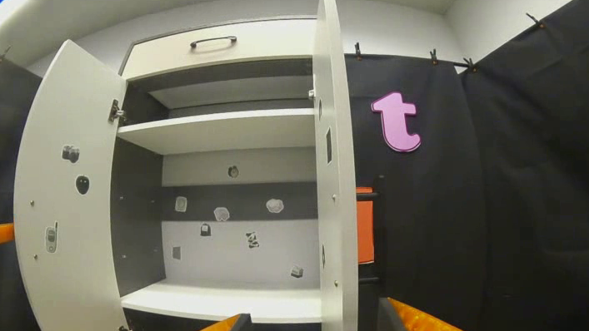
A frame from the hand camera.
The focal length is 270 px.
farther of the drawer at (219,49) and point (442,59) = point (442,59)
depth of point (355,258) = 22.1 centimeters
estimated depth of point (134,153) = 61.6 centimeters
depth of point (461,264) = 77.0 centimeters
